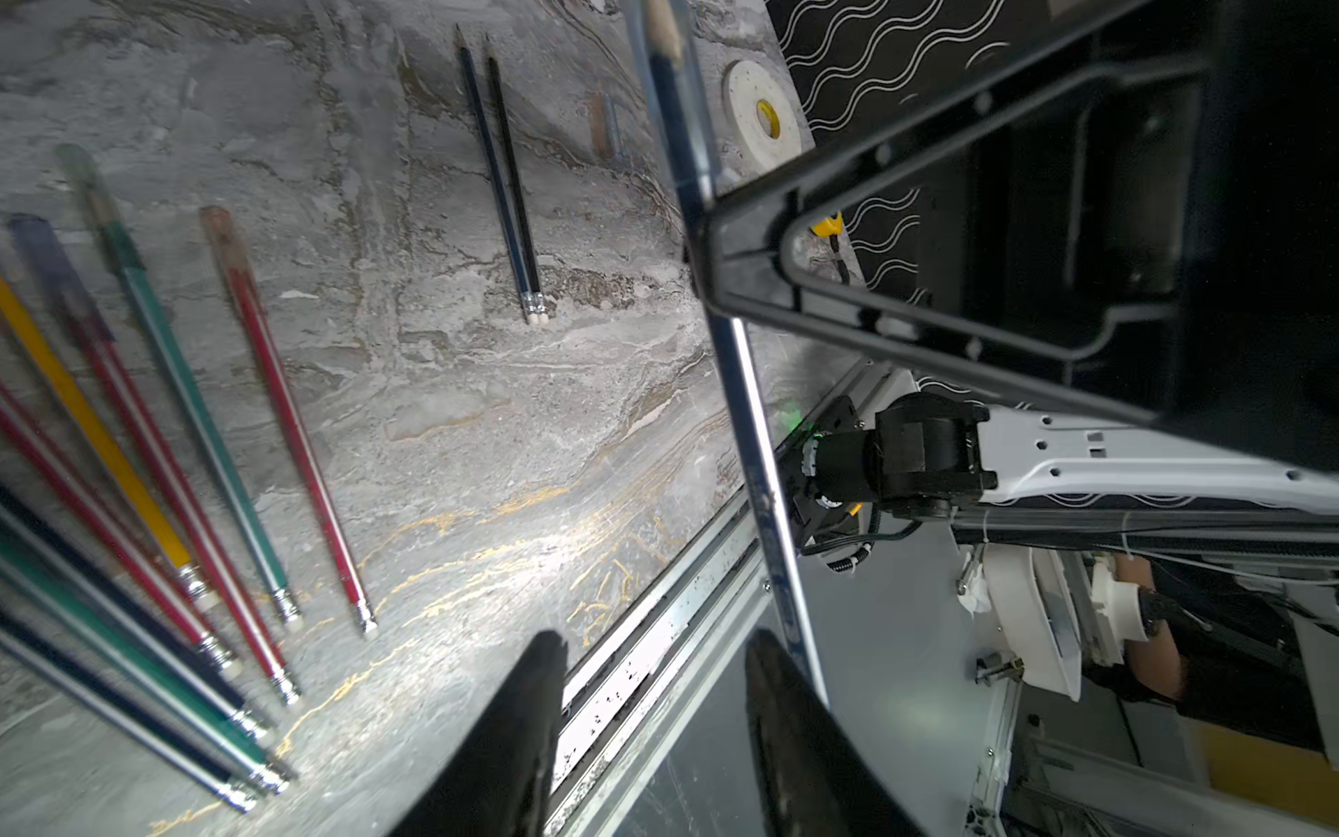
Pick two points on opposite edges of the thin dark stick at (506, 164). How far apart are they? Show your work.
Physical size: about 17.3 cm
Opposite edges: (485, 52), (537, 322)
Size in the image = sqrt((537 - 485)^2 + (322 - 52)^2) = 275 px
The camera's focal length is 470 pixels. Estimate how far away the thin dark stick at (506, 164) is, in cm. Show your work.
Depth = focal length * physical size / size in the image = 470 * 17.3 / 275 = 29.6 cm
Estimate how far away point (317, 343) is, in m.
0.225
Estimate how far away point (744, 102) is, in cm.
48.8
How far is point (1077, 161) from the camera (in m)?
0.080
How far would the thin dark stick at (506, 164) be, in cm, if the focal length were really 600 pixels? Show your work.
Depth = focal length * physical size / size in the image = 600 * 17.3 / 275 = 37.7 cm
